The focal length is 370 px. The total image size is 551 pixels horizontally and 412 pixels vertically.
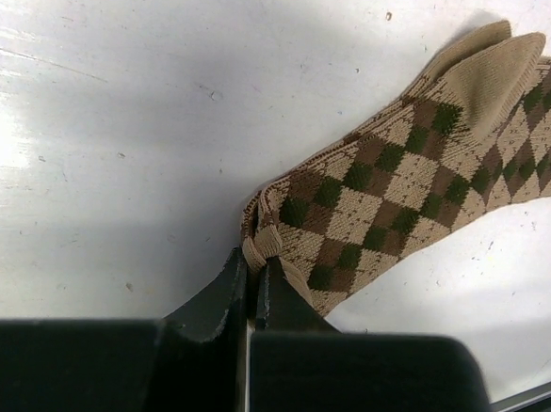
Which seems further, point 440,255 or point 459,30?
point 440,255

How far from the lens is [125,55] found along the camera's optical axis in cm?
10.9

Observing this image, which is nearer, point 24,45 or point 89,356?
point 89,356

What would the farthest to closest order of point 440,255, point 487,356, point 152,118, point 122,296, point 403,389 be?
point 487,356 > point 440,255 > point 122,296 > point 152,118 > point 403,389

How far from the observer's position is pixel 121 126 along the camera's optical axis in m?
0.115

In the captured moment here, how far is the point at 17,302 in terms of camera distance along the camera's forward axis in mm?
122

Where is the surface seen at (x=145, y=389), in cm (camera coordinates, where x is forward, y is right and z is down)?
(3.2, -1.1, 1.6)

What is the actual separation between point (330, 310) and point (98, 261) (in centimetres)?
10.7

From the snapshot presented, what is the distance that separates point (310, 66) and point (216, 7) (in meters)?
0.039

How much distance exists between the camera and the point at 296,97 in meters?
0.138

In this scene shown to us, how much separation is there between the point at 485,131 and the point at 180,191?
14.0 centimetres

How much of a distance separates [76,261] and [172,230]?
1.33 inches

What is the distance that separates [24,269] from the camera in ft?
0.391

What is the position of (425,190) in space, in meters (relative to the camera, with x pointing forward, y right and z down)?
(0.175, 0.071, -0.007)

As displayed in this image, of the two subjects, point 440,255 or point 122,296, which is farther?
point 440,255

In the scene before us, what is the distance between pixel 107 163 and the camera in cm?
11.8

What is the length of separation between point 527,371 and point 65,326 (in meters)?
0.469

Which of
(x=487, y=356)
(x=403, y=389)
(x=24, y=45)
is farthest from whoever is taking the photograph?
(x=487, y=356)

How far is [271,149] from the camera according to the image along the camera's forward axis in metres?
0.142

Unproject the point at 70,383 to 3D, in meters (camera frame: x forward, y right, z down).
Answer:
(0.030, -0.017, 0.015)

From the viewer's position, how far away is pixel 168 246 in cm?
13.9

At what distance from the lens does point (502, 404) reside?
382 millimetres

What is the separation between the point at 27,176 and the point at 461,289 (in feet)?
0.827
